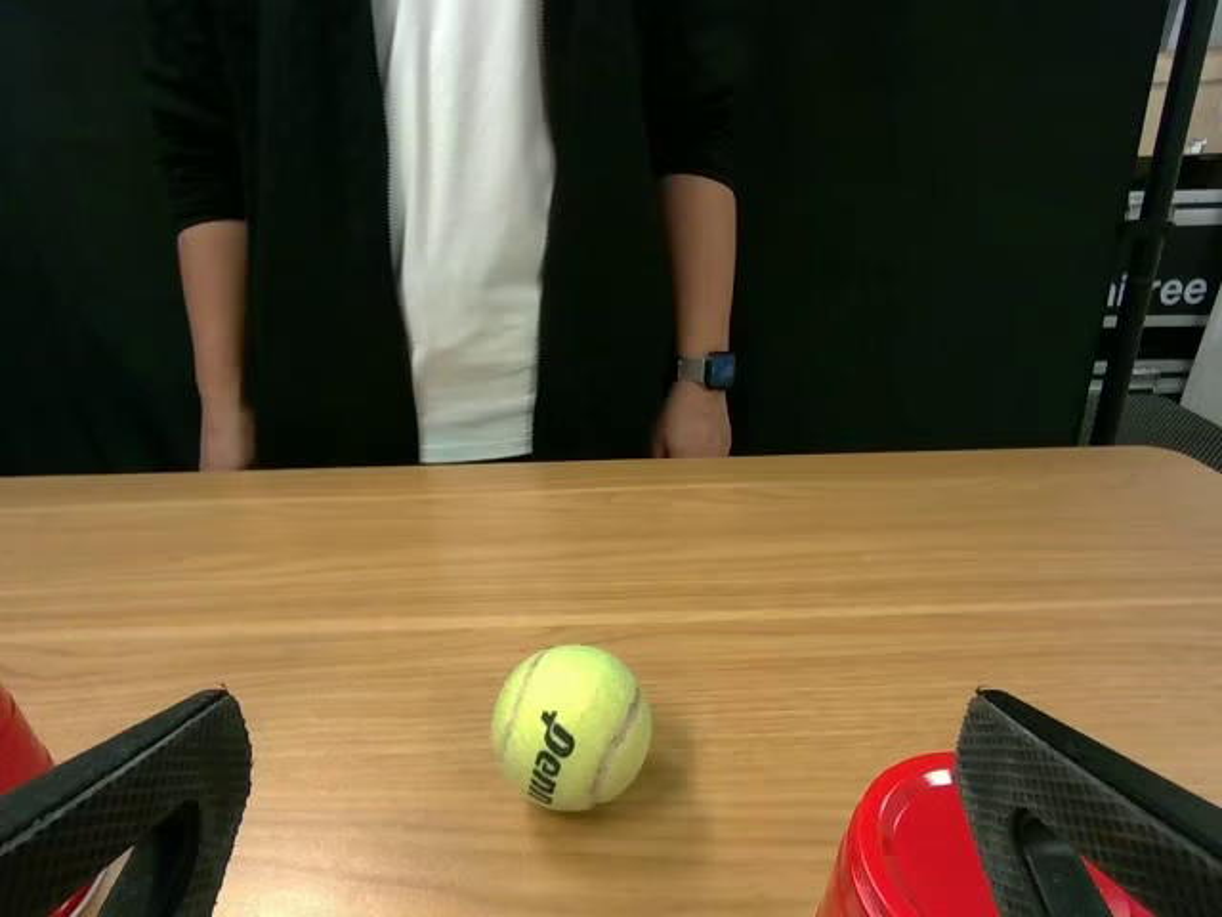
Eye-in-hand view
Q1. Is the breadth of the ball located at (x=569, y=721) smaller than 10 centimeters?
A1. yes

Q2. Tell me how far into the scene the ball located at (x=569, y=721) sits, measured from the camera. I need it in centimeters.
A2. 27.6 centimeters

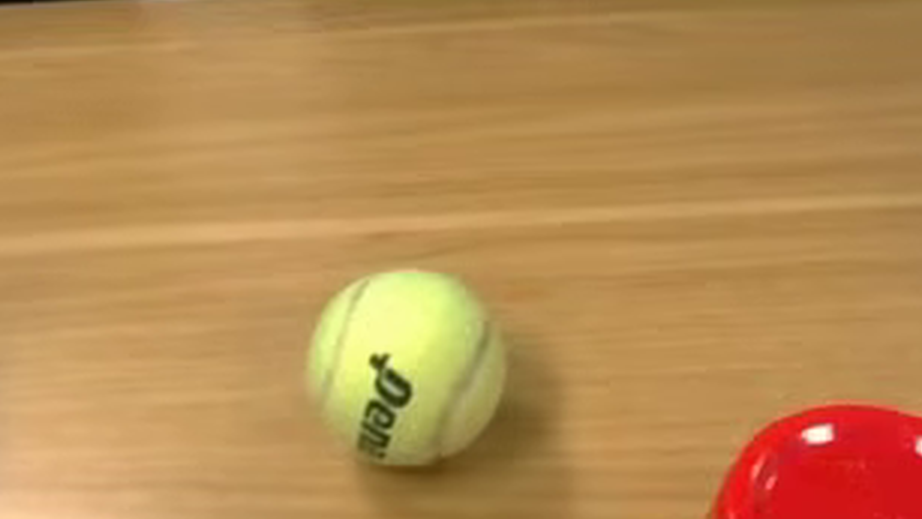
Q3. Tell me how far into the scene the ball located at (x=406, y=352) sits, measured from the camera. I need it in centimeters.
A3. 35.7 centimeters

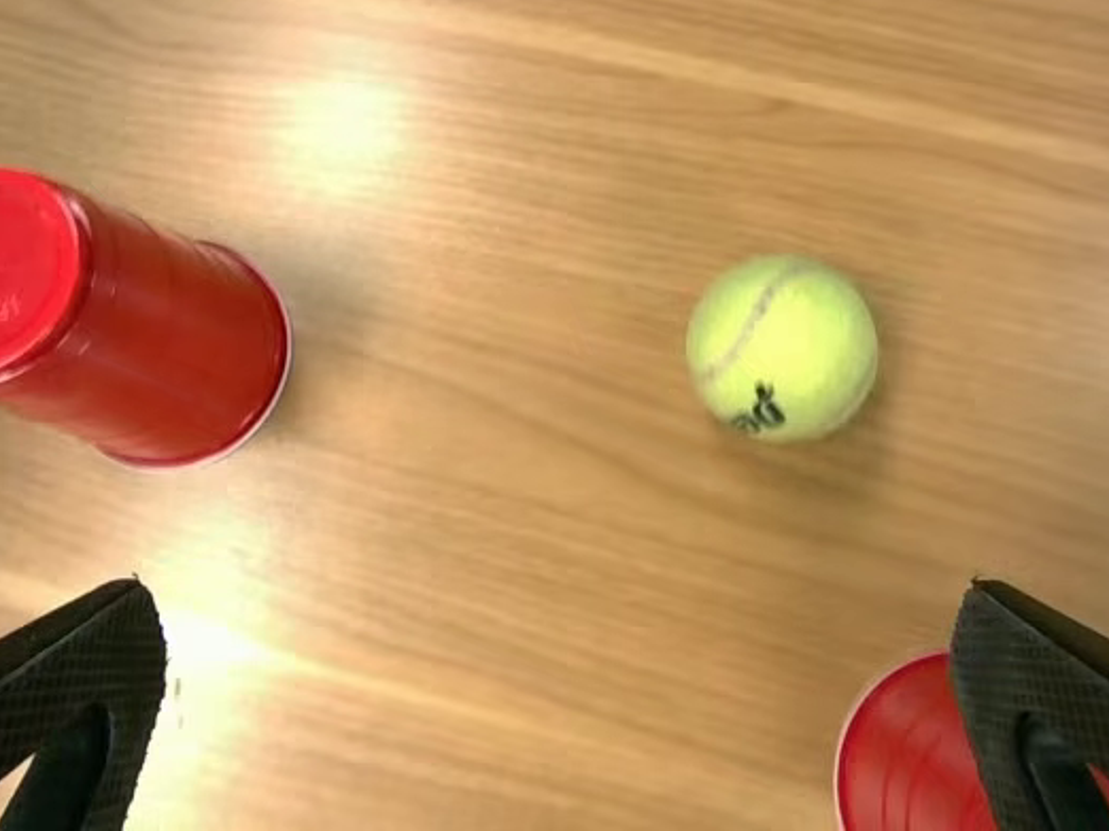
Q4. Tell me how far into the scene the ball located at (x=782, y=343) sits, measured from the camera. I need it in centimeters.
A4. 26.1 centimeters

